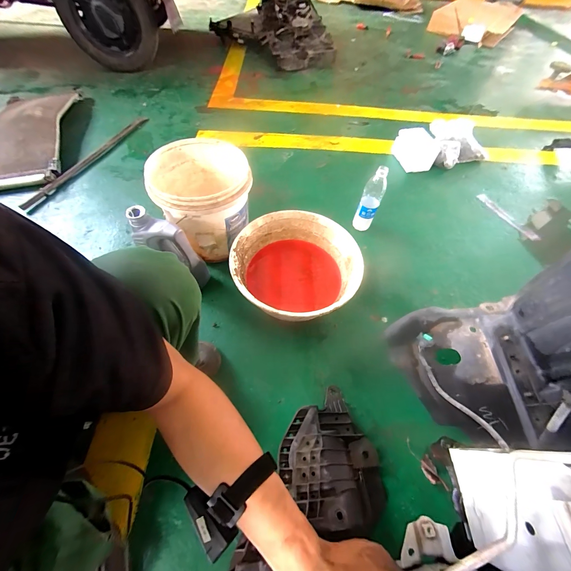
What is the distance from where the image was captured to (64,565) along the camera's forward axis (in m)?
0.326

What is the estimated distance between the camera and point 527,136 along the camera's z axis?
134.8 centimetres

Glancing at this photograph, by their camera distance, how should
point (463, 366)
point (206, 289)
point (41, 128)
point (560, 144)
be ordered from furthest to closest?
point (560, 144) → point (41, 128) → point (206, 289) → point (463, 366)

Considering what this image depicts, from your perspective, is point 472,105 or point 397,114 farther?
point 472,105

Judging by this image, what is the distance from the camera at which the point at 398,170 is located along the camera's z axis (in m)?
1.092

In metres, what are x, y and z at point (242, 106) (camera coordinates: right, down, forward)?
(-0.233, -0.962, 1.356)

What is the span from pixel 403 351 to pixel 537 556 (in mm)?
311

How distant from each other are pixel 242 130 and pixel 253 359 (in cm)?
109.8

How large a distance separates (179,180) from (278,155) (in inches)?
19.76

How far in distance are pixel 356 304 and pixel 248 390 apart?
384 mm

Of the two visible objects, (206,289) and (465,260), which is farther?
(465,260)

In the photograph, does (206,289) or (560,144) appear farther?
(560,144)

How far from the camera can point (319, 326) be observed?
2.301 ft

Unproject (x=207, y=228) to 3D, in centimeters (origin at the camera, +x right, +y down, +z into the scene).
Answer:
(-20.6, -15.1, 66.6)

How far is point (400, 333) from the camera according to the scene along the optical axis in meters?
0.537

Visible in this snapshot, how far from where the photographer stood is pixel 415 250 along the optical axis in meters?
0.868

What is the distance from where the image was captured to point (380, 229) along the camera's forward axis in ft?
3.000

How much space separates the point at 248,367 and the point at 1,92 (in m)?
1.905

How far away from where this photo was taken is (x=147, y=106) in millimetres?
1296

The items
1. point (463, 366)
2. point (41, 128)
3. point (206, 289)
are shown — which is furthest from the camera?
point (41, 128)

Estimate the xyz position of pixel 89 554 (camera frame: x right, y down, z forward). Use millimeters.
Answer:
(-274, 375, 351)

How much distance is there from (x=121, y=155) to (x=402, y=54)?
1963mm

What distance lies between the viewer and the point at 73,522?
0.398 meters
